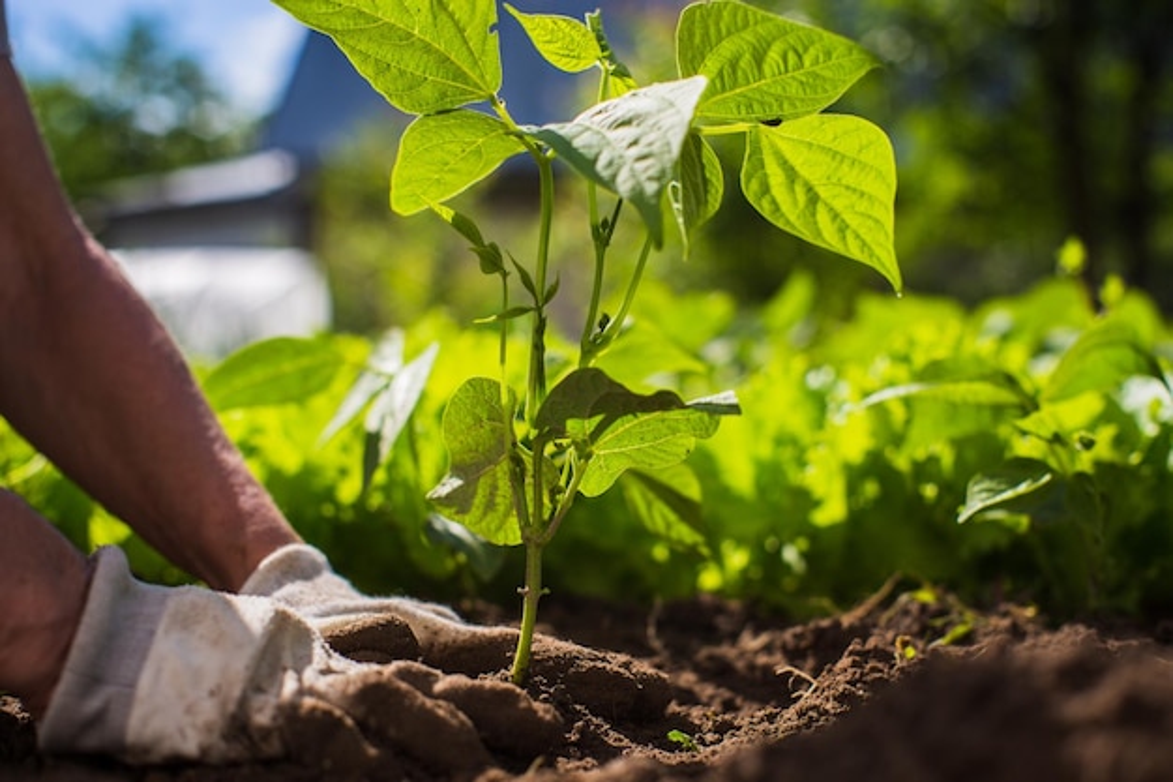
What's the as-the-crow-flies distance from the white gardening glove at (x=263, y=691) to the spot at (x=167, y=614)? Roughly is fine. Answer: 0.05 m
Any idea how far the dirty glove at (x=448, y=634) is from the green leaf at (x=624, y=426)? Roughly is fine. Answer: 0.15 m
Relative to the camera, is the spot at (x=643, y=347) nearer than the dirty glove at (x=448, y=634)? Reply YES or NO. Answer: NO
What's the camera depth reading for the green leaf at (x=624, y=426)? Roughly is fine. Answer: 0.90 m
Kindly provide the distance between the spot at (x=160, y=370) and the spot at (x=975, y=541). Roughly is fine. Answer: 0.49 m
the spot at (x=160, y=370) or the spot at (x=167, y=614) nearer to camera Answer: the spot at (x=167, y=614)
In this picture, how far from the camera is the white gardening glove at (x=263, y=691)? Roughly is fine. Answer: 0.85 m
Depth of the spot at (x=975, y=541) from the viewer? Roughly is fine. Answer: 1.22 m
